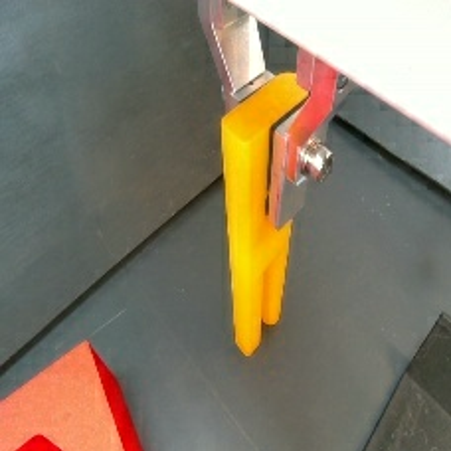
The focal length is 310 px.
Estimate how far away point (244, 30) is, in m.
0.119
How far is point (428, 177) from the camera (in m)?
0.301
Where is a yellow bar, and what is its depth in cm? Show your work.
Location: (260, 252)
Endpoints: (237, 346), (266, 86)
Span in pixels = sqrt((266 - 237)**2 + (346 - 86)**2) = 262 px
True span ~ 14.5 cm
Distance from the camera = focal length * true span / span in pixels = 310 * 14.5 / 262 = 17.2 cm
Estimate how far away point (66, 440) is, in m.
0.160
